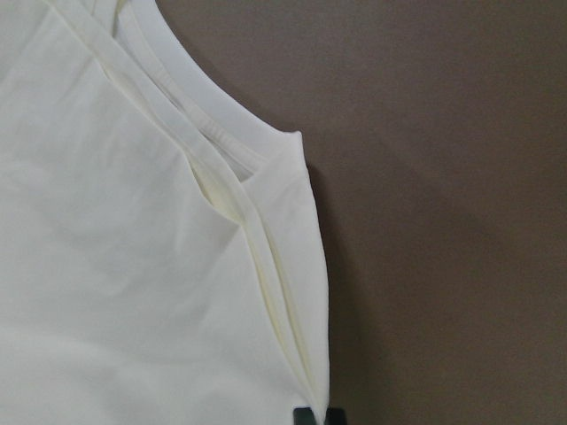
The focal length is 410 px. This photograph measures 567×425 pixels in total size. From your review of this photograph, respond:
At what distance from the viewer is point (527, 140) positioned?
0.213 meters

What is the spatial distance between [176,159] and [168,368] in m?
0.131

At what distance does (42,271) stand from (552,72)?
34.5 centimetres

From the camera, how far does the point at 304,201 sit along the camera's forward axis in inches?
9.22

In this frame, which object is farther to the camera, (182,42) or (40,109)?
(40,109)

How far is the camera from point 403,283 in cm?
22.9

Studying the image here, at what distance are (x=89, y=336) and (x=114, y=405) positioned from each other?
0.157 feet

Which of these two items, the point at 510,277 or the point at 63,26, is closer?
the point at 510,277

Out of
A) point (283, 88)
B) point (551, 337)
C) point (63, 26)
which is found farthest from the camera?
point (63, 26)

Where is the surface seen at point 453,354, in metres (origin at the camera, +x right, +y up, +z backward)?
(0.091, -0.077, -0.221)

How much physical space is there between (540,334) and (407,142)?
0.396 feet

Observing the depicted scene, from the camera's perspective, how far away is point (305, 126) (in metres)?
0.246

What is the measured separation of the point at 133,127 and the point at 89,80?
0.052 meters

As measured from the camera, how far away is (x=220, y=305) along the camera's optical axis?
24.1 centimetres

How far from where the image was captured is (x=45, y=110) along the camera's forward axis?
29.6cm

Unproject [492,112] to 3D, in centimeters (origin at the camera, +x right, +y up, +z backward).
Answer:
(11.1, 5.2, -21.8)

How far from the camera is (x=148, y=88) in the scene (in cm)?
27.2

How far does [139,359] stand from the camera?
263 millimetres

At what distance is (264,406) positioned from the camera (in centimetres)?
20.7

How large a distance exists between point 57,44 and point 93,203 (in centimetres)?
11.8

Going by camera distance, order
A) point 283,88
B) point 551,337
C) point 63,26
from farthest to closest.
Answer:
point 63,26
point 283,88
point 551,337

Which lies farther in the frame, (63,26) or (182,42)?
(63,26)

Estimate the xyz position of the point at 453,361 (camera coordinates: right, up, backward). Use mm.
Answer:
(91, -81, -221)
